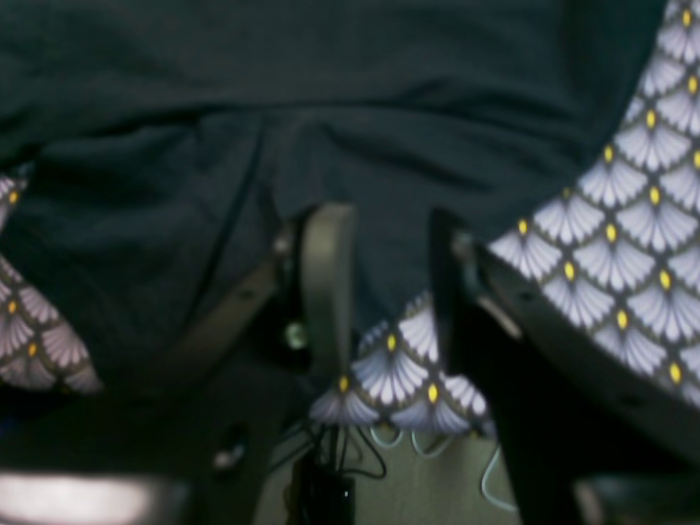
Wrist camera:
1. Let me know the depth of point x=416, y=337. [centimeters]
17.5
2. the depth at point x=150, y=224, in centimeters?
21.3
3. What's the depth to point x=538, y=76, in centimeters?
19.1
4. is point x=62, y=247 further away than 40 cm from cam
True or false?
False.
